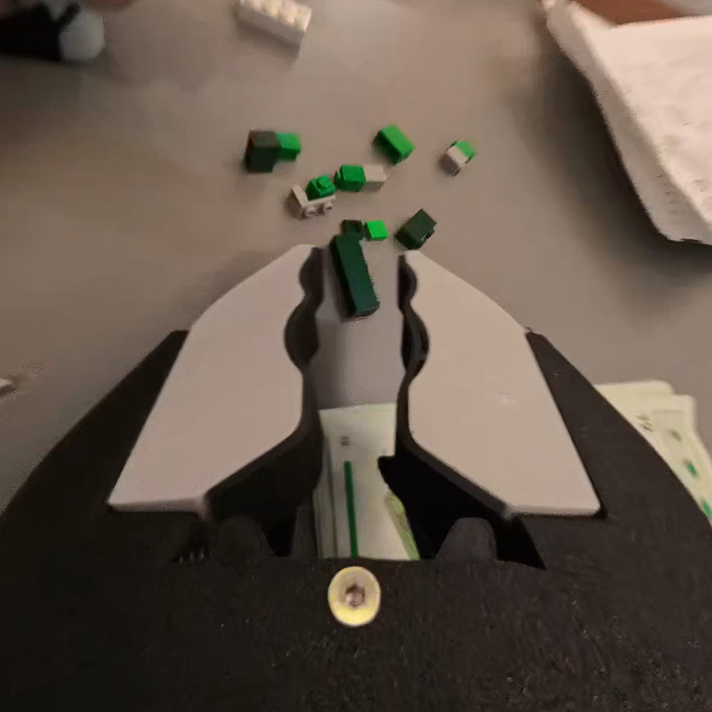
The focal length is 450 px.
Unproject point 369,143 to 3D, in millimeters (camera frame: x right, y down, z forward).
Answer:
(7, -101, 197)

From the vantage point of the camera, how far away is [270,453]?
0.235 feet

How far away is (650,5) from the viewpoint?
12.28 inches

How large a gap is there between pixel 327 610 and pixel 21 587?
3.7 cm

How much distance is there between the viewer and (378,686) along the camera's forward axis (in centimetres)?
4.9

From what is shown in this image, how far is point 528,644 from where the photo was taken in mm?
51

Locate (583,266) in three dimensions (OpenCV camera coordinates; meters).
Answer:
(0.117, -0.047, 0.223)

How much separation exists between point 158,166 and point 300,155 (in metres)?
0.057

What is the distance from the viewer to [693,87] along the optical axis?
24.1cm

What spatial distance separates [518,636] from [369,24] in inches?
10.81

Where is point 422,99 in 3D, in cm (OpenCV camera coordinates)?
(3.6, -13.8, 22.0)

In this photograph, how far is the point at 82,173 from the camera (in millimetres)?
147

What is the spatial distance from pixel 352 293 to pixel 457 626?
122mm

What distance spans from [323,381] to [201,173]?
92mm

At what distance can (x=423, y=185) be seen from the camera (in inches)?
7.93

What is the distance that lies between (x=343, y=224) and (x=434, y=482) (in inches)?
5.07

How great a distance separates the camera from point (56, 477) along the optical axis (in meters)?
0.069

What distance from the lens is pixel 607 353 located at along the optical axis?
0.211 meters
